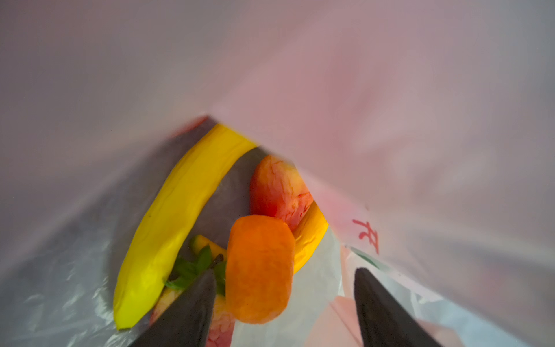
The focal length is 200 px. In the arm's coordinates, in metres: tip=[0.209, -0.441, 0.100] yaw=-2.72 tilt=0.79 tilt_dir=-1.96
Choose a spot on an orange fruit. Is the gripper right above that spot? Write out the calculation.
Orange fruit: at (260, 270)
Going straight down, the gripper lands at: (261, 268)
Offset right in the picture ≈ 0.000 m
Offset up in the picture ≈ -0.001 m
Picture right, in the arm's axes = (cos(yaw), sin(yaw)) = (cos(-2.72), sin(-2.72)) = (-0.912, -0.409)
Picture up, in the arm's axes = (-sin(yaw), cos(yaw)) = (0.409, -0.912)
Move = offset right × picture right + offset up × picture up = 0.000 × (-0.912, -0.409) + (-0.001) × (0.409, -0.912) = (0.000, 0.001) m
Target = tip + move = (0.209, -0.441) + (0.000, 0.001) = (0.209, -0.440) m
Length of the move = √(0.000² + 0.001²) = 0.001 m
Lined up (within 0.02 m)? 0.001 < 0.02, so yes
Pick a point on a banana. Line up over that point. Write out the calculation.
Banana: at (180, 216)
Going straight down, the gripper lands at: (261, 268)
Offset right in the picture ≈ -0.036 m
Offset up in the picture ≈ 0.026 m
Picture right, in the arm's axes = (cos(yaw), sin(yaw)) = (cos(-2.72), sin(-2.72)) = (-0.912, -0.409)
Picture up, in the arm's axes = (-sin(yaw), cos(yaw)) = (0.409, -0.912)
Move = offset right × picture right + offset up × picture up = -0.036 × (-0.912, -0.409) + 0.026 × (0.409, -0.912) = (0.043, -0.009) m
Target = tip + move = (0.209, -0.441) + (0.043, -0.009) = (0.252, -0.450) m
Length of the move = √(0.043² + (-0.009)²) = 0.044 m
Lined up to begin with (within 0.02 m)? 0.044 ≥ 0.02, so no
